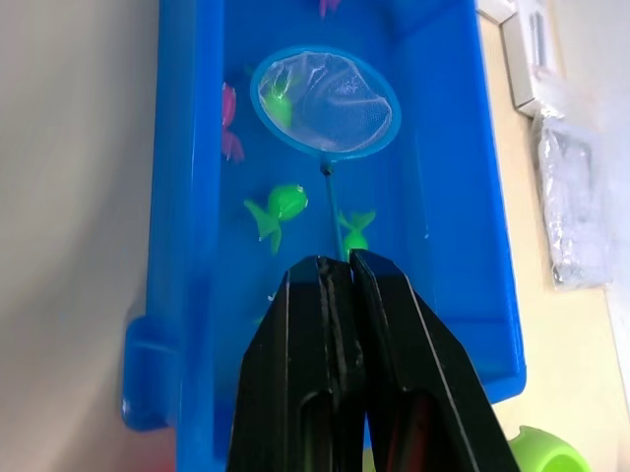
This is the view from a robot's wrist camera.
> what depth is the green fish at x=278, y=103 at
Measure in metres. A rough figure will do.
0.18
> How far is the green fish at x=278, y=103 from the surface at x=587, y=172 (metres)? A rough figure will do.
0.52
> So how far away from us is the surface at x=110, y=391 in this picture (metres)? A rough figure will do.
0.17
> Tell me the distance between the camera and the surface at x=548, y=265. Measure in metres. A rough figure will do.
0.44
